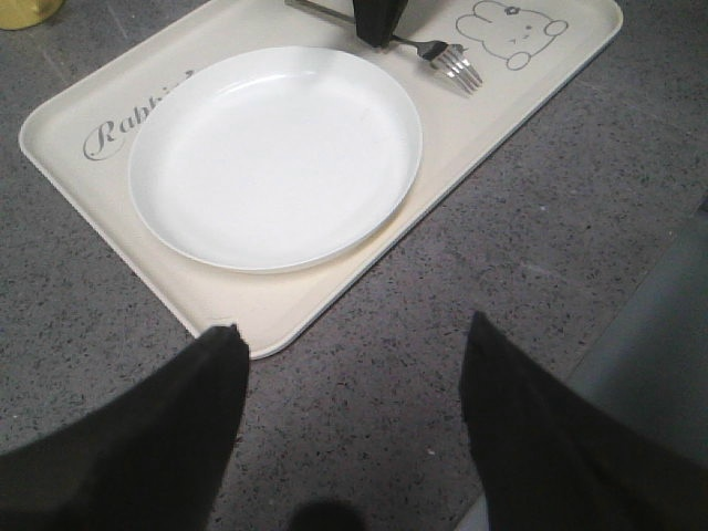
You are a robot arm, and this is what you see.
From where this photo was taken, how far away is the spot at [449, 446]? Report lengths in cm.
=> Estimated at 25.6 cm.
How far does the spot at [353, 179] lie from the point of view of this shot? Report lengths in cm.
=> That's 34.2 cm.
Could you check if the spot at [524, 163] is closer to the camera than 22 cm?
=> nope
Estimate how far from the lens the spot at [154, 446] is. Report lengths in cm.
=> I'd estimate 7.8 cm.
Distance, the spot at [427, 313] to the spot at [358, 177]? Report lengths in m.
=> Best guess: 0.100 m.
